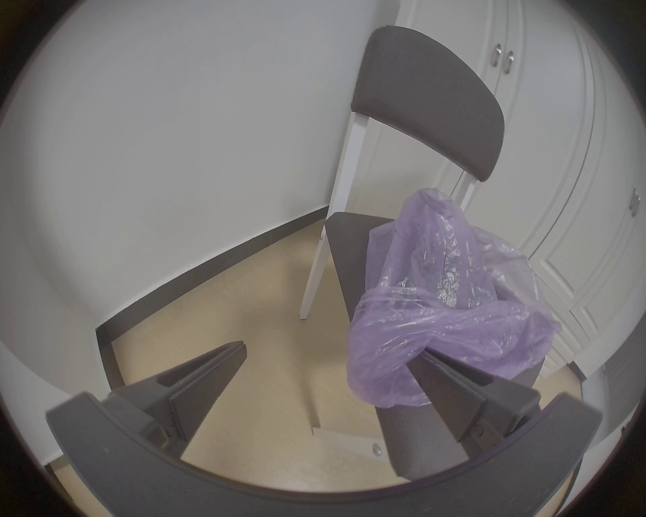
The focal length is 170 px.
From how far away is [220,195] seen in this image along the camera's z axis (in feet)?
1.663

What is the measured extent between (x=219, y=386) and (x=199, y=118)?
22.19 inches

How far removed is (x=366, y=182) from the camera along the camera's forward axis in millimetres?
683

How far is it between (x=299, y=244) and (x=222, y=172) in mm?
529

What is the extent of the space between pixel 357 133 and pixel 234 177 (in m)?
0.446

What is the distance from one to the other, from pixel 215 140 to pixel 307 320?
0.652 meters

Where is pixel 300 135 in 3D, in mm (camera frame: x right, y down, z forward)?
(-92, -514, 625)

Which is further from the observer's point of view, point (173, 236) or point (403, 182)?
point (403, 182)

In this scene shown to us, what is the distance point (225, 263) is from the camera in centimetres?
66.7

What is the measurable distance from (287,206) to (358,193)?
0.345 metres

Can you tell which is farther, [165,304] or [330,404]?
[165,304]

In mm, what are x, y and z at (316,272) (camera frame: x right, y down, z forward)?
(-16, 32, 439)

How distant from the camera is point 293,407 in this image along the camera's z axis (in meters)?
0.387

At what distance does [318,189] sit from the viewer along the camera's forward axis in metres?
0.952

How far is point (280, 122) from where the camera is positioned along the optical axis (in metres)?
0.517

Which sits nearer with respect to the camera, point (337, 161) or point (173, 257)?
point (173, 257)

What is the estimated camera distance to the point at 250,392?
1.281ft

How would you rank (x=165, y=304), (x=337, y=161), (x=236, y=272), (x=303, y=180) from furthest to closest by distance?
(x=337, y=161) > (x=303, y=180) > (x=236, y=272) > (x=165, y=304)

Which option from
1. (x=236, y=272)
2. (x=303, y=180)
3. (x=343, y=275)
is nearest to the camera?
(x=343, y=275)

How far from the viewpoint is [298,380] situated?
1.472 feet

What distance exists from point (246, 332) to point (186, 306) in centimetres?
25.0

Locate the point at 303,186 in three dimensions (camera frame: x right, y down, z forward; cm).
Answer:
(-9.5, -36.7, 83.8)

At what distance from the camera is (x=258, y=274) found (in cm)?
71.3
